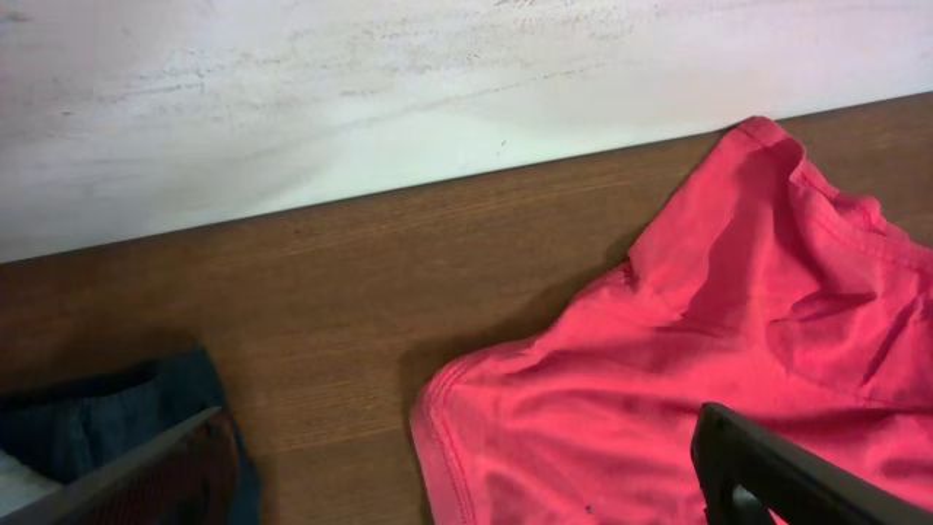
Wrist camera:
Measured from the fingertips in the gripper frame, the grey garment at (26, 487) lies 0.194m to the left, 0.108m down and 0.071m forward.
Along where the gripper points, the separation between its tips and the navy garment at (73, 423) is 0.096m.
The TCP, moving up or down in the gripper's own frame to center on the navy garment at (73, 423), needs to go 0.095m down.
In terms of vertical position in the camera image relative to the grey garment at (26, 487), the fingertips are further up.
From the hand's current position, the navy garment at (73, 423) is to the left.
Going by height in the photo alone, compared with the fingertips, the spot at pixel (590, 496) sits lower.
